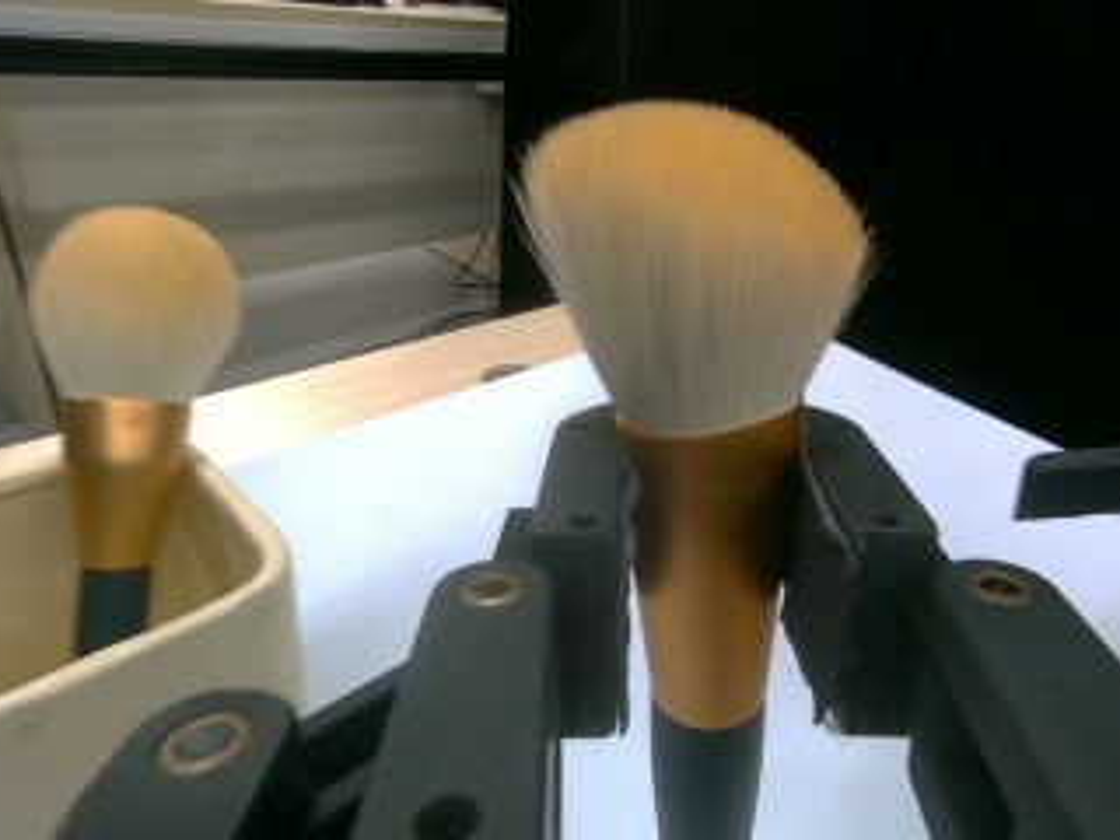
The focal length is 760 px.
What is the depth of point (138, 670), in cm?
16.3
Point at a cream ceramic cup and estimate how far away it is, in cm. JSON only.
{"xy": [15, 719], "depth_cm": 14.8}
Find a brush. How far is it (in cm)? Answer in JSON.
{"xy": [131, 299], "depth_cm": 19.0}
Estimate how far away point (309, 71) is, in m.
1.024
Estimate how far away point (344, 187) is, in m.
1.577
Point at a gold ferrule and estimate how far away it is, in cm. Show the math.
Pixel: (120, 432)
Endpoints: (126, 400), (126, 568)
Apparent span = 568 - 400 = 168 px
Real span ~ 4.5 cm
Distance from the camera = focal length * real span / apparent span = 760 * 4.5 / 168 = 20.4 cm
